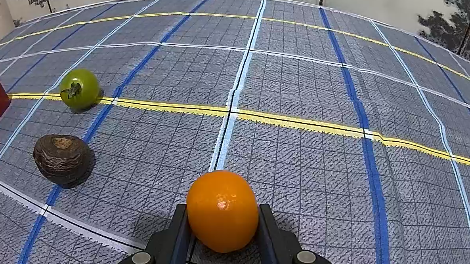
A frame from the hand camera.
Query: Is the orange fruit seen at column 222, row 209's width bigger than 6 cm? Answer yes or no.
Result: no
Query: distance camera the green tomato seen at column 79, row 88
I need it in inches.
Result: ~6.8 in
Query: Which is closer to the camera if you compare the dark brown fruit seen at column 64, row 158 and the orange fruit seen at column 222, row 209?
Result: the orange fruit
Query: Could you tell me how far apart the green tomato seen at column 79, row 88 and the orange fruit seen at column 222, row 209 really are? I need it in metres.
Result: ~0.158 m
